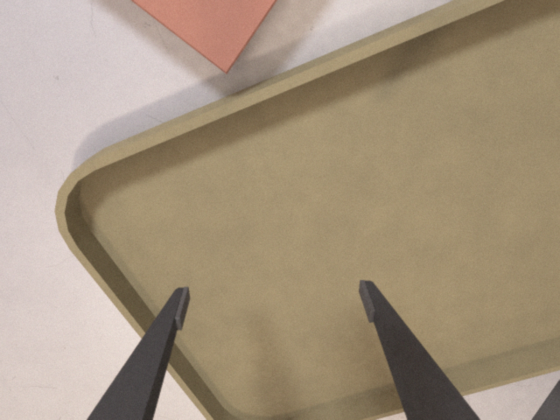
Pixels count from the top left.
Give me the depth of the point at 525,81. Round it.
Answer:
18 centimetres
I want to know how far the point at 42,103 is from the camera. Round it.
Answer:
18 centimetres
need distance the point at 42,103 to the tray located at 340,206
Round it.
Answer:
16 centimetres
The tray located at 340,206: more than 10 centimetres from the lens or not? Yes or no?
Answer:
yes
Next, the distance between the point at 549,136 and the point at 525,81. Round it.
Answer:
3 centimetres
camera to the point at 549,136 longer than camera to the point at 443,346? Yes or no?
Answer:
no
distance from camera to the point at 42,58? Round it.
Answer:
17 centimetres
